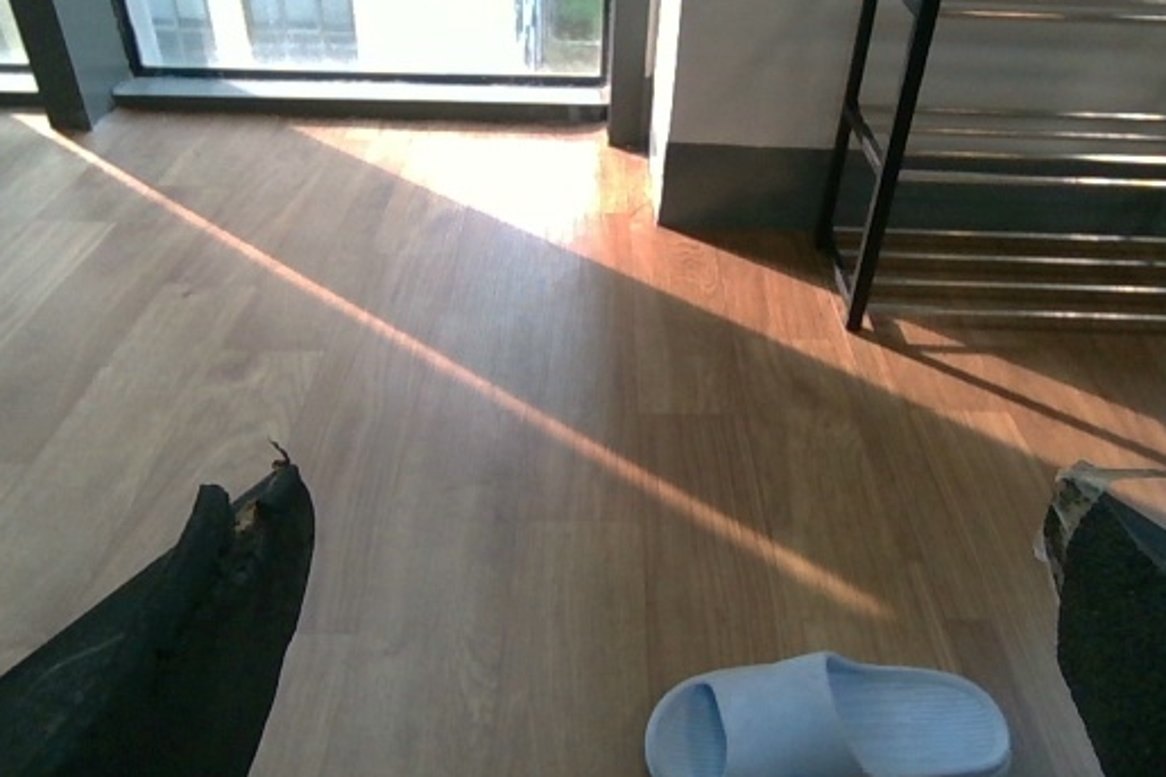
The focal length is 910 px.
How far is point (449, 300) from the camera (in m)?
1.04
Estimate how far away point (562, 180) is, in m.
1.33
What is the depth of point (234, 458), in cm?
80.6
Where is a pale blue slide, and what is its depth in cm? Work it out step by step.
Position in the image: (820, 735)
Edge pixels: (645, 757), (1000, 710)
Apparent size = √((1000 − 645)² + (757 − 710)²) = 358 px
Real size ≈ 23.7 cm
Distance = focal length × real size ÷ apparent size = 910 × 23.7 ÷ 358 = 60.2 cm
